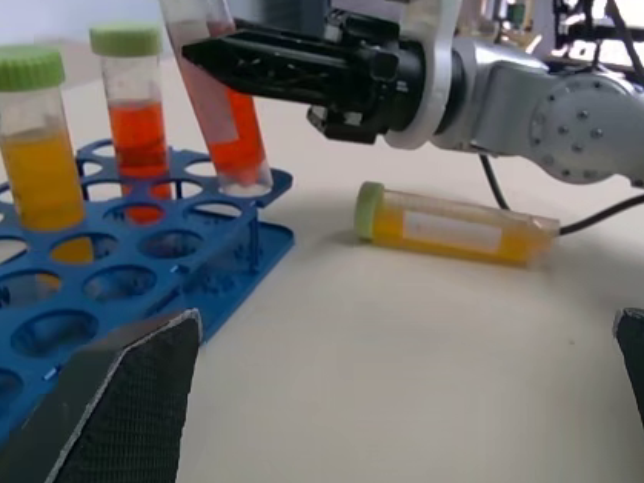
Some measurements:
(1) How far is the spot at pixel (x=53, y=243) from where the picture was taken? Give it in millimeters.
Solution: Close to 272 mm.
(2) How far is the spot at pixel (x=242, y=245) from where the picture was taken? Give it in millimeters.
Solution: Close to 333 mm.
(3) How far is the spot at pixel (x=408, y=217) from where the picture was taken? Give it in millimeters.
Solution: Close to 352 mm.
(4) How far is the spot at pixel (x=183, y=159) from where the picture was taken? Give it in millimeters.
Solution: Close to 360 mm.
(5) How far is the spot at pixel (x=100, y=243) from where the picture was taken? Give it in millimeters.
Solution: Close to 279 mm.
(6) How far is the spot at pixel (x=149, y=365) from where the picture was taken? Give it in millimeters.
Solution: Close to 81 mm.
